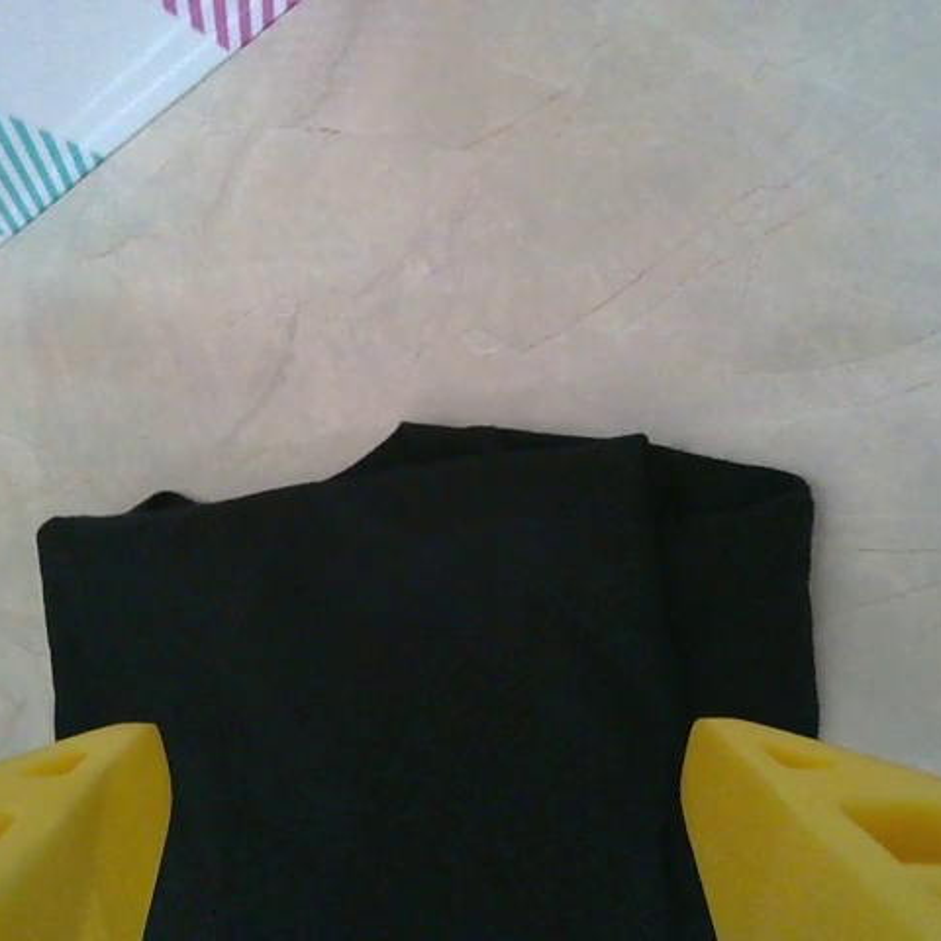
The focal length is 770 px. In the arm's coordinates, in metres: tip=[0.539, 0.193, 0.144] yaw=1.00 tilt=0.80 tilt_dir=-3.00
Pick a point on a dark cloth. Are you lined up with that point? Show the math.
Dark cloth: at (426, 671)
Going straight down, the gripper lands at: (694, 656)
Gap right in the picture ≈ -0.078 m
Gap up in the picture ≈ -0.008 m
Picture right, in the arm's axes = (cos(yaw), sin(yaw)) = (cos(1.00), sin(1.00)) = (0.540, 0.841)
Picture up, in the arm's axes = (-sin(yaw), cos(yaw)) = (-0.841, 0.540)
Move = gap right × picture right + gap up × picture up = -0.078 × (0.540, 0.841) + (-0.008) × (-0.841, 0.540) = (-0.035, -0.070) m
Target = tip + move = (0.539, 0.193) + (-0.035, -0.070) = (0.504, 0.123) m
Length of the move = √((-0.035)² + (-0.070)²) = 0.078 m
Lined up (within 0.02 m)? 0.078 ≥ 0.02, so no
